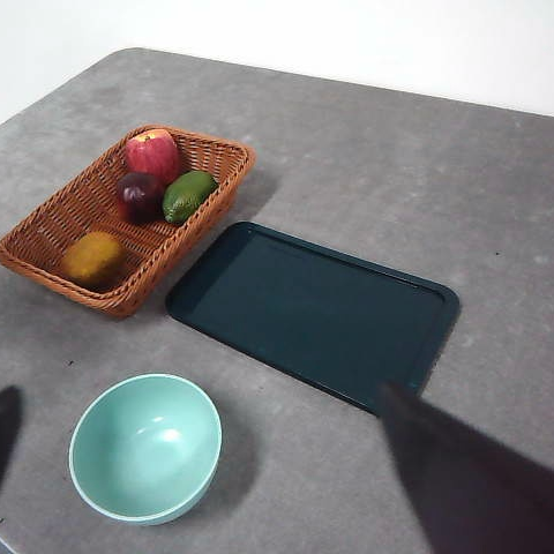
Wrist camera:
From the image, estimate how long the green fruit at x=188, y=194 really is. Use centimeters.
roughly 7.3 cm

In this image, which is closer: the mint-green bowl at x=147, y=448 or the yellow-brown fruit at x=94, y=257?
the mint-green bowl

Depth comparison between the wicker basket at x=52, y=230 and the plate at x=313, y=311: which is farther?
the wicker basket

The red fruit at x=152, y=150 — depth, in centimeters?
roughly 64.5 cm

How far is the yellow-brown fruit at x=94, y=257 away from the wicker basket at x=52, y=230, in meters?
roughly 0.107 m

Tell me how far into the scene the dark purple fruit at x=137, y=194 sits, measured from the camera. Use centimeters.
roughly 61.4 cm

